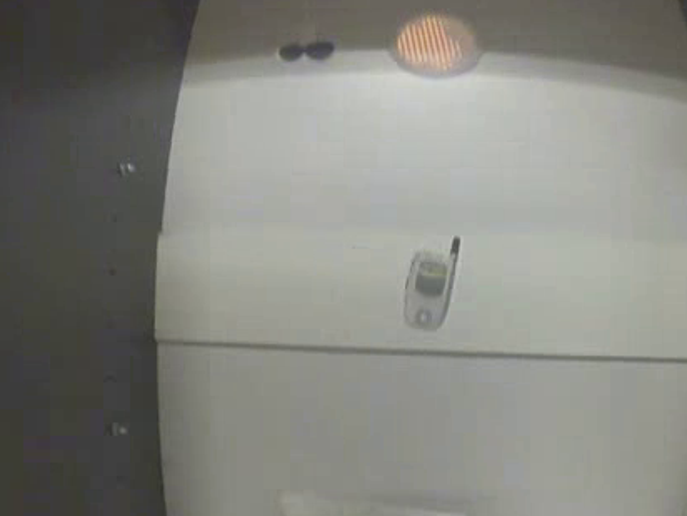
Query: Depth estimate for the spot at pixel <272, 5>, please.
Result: 36.3 cm.
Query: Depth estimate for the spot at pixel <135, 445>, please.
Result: 29.3 cm.
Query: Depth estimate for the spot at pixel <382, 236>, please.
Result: 31.3 cm.
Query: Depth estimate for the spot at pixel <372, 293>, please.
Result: 30.8 cm.
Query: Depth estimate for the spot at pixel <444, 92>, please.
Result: 32.9 cm.
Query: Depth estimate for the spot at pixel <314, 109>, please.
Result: 33.8 cm.
